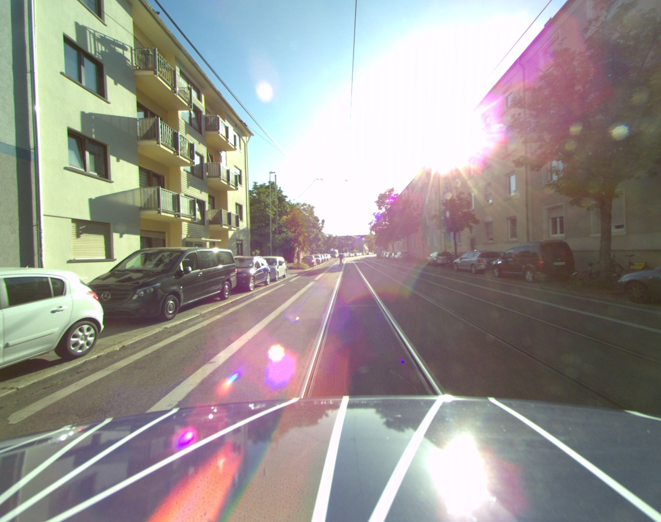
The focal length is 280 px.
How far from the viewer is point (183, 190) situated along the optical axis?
1505 centimetres

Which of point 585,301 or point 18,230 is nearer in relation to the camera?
point 18,230

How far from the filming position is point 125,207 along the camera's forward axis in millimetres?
10949

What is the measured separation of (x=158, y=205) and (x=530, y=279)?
1607 cm

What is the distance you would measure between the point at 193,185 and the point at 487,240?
22347 millimetres

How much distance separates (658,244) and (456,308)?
914 centimetres

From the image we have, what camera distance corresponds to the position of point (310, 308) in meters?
8.86

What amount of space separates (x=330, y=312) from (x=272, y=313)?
5.74 ft

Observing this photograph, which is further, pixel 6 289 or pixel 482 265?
pixel 482 265

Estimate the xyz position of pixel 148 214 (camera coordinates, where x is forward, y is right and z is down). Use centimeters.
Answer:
(1152, -708, -184)

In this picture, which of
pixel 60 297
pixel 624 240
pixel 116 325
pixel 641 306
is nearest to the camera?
pixel 60 297

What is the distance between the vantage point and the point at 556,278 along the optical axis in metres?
11.4

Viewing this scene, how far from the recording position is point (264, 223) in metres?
31.8

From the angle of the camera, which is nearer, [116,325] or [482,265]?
[116,325]

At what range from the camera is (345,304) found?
9152 millimetres

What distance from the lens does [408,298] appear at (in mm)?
9830

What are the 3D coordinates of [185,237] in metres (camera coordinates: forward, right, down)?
(14.79, -7.26, -1.21)

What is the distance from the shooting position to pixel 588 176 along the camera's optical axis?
958 centimetres

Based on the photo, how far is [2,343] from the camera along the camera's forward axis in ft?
12.6

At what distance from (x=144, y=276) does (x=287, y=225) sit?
922 inches

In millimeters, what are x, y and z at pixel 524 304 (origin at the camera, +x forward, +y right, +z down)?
(8091, 5764, 1299)

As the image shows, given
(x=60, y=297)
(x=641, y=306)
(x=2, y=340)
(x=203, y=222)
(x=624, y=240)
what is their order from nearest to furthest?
(x=2, y=340), (x=60, y=297), (x=641, y=306), (x=624, y=240), (x=203, y=222)

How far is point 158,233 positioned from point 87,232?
167 inches
